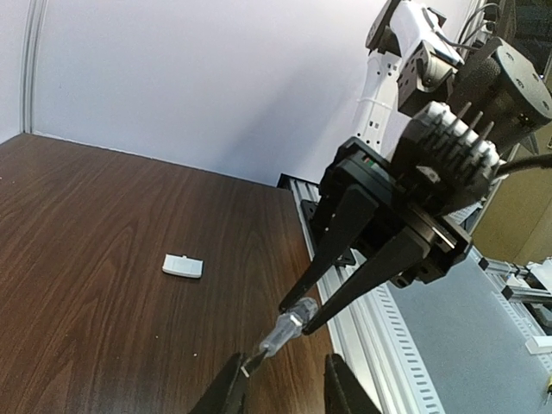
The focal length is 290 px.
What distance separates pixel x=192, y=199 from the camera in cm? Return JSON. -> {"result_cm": 50}
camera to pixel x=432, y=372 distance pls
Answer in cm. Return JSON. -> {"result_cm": 31}
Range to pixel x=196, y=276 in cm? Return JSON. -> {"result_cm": 34}
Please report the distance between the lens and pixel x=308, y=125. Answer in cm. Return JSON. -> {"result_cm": 65}
